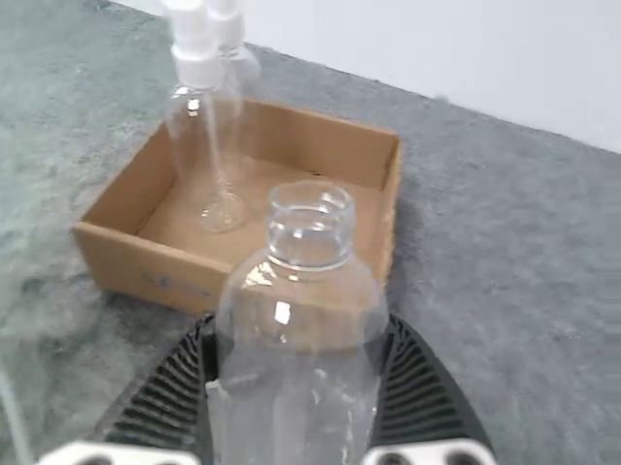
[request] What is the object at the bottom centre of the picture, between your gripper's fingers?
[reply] It is a clear, transparent bottle with no cap on it.
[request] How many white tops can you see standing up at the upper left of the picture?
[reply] Two.
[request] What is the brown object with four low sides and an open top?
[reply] It is a shallow cardboard box.
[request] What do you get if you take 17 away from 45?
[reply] Taking 17 away from 45 leaves 28.
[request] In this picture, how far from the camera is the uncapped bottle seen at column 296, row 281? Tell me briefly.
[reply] Depth: 10.6 cm.
